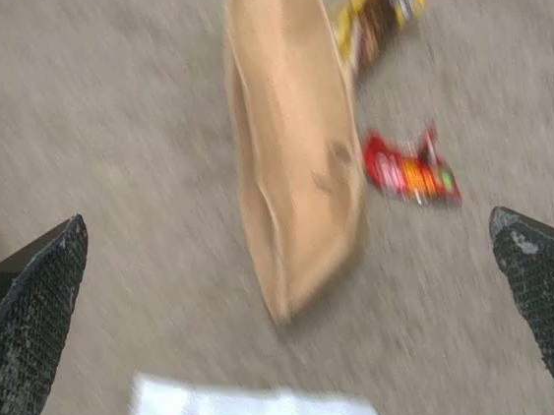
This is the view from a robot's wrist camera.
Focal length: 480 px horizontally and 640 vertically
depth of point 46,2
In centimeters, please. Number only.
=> 39.5
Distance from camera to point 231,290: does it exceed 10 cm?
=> yes
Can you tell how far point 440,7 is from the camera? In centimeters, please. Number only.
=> 48.3
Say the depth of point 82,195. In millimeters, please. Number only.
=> 309
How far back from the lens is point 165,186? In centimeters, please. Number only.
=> 32.5
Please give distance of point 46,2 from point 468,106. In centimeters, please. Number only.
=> 36.5
